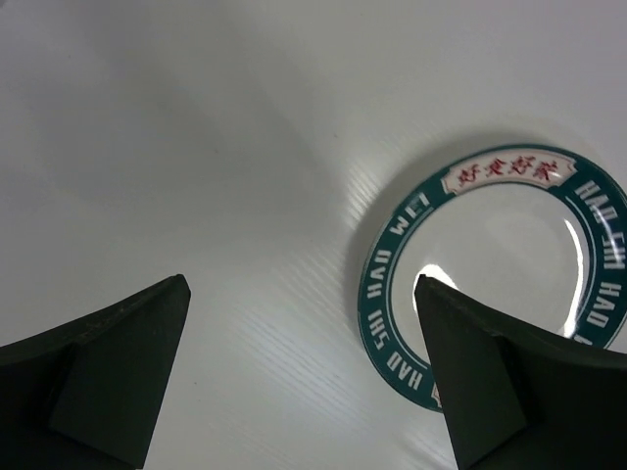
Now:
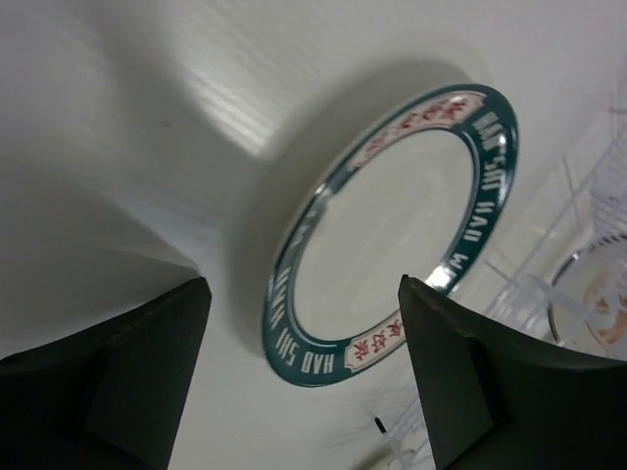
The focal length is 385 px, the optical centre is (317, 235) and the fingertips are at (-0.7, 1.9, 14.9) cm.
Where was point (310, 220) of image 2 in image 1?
[410, 219]
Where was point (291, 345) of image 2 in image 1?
[382, 331]
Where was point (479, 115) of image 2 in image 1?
[578, 182]
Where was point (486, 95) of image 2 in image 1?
[575, 161]
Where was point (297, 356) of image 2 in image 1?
[385, 346]
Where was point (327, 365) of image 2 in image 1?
[413, 381]
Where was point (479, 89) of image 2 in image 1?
[566, 155]
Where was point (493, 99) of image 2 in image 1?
[586, 168]
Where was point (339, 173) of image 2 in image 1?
[435, 188]
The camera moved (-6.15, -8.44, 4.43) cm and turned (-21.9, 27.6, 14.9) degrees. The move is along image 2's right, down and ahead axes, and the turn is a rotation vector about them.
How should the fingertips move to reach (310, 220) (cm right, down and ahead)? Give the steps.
Match in image 1: (410, 219)
Lens distortion: small
Without the rotation = (410, 219) rotated by (21.9, -27.6, -14.9) degrees = (191, 59)
Parallax in y = 59 − 220 = -161 px
Pixels from centre = 59 − 235 = -176 px
Depth = (focal length × move down − pixels from centre × move ahead) ÷ parallax = (385 × (-8.44) − (-176) × 4.43) ÷ (-161) = (-3249.4 − (-779.68)) ÷ (-161) = -2469.72 ÷ (-161) = 15.3 cm
Right of the camera = (x − centre x) × depth ÷ focal length = (310 − 317) × 15.3 ÷ 385 = -0.3 cm
Down from the camera = (y − centre y) × depth ÷ focal length = (220 − 235) × 15.3 ÷ 385 = -0.6 cm
From the fingertips = (right, down, depth) − fingertips = (-0.3, -0.6, 15.3) − (-0.7, 1.9, 14.9) = (0.4, -2.5, 0.4) cm
If I closed now, would that point be between the fingertips? no
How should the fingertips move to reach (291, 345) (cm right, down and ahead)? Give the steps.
Match in image 1: (382, 331)
Lens distortion: small
Without the rotation = (382, 331) rotated by (21.9, -27.6, -14.9) degrees = (195, 186)
Parallax in y = 186 − 345 = -159 px
Pixels from centre = 186 − 235 = -49 px
Depth = (focal length × move down − pixels from centre × move ahead) ÷ parallax = (385 × (-8.44) − (-49) × 4.43) ÷ (-159) = (-3249.4 − (-217.07)) ÷ (-159) = -3032.33 ÷ (-159) = 19.1 cm
Right of the camera = (x − centre x) × depth ÷ focal length = (291 − 317) × 19.1 ÷ 385 = -1.3 cm
Down from the camera = (y − centre y) × depth ÷ focal length = (345 − 235) × 19.1 ÷ 385 = 5.5 cm
From the fingertips = (right, down, depth) − fingertips = (-1.3, 5.5, 19.1) − (-0.7, 1.9, 14.9) = (-0.6, 3.6, 4.2) cm
If I closed now, would that point be between the fingertips? no
